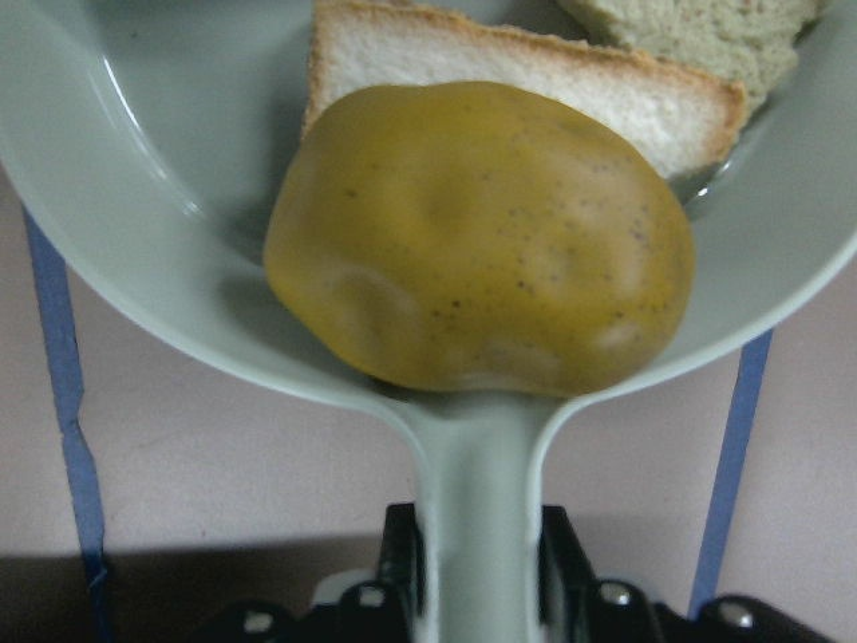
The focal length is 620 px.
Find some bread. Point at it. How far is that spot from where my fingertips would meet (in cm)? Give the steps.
Where the fingertips would meet: pixel (477, 545), depth ≈ 16.0 cm
Bread: pixel (676, 113), depth ≈ 15.5 cm
Forward = object depth - fingertip depth = 15.5 - 16.0 = -0.5 cm
Right of the fingertips ≈ 5.0 cm
Down from the fingertips ≈ -11.0 cm
Straight-line distance = sqrt(forward^2 + right^2 + down^2) = sqrt((-0.5)^2 + 5.0^2 + (-11.0)^2) = 12.1 cm
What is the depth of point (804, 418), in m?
0.235
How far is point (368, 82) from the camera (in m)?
0.144
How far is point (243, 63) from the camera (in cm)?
16.7
